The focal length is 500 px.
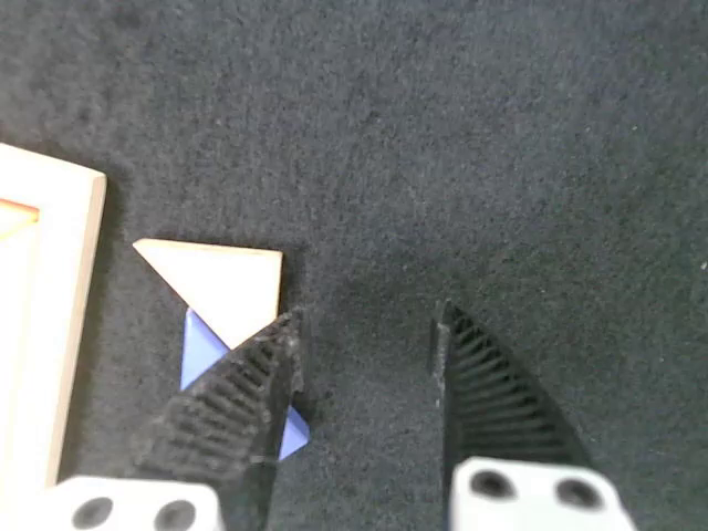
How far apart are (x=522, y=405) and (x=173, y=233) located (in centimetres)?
9.0

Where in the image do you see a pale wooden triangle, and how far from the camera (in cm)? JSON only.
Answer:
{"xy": [227, 282], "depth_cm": 12.6}

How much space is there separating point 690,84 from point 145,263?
0.14 m

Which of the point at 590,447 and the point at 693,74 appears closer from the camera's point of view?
the point at 693,74

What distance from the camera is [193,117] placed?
0.12 metres

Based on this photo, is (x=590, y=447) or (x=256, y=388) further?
(x=590, y=447)

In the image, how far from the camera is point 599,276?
135 millimetres

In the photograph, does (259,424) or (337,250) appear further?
(337,250)

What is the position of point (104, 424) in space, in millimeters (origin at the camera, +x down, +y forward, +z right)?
(46, 140, -67)

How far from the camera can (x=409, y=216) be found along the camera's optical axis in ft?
0.42

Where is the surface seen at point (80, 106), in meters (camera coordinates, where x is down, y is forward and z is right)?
(-0.036, 0.118, -0.063)

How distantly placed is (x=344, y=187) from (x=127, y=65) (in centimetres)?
5.7

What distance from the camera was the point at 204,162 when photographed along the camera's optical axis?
0.12 metres

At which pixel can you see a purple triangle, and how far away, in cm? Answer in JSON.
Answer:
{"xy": [200, 349], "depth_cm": 12.9}

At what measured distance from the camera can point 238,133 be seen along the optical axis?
0.12 metres

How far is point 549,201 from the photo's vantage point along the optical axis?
0.424 feet

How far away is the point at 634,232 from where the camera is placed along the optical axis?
0.13 metres

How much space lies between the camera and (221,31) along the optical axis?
0.12 metres

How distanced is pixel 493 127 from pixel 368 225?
3.9cm
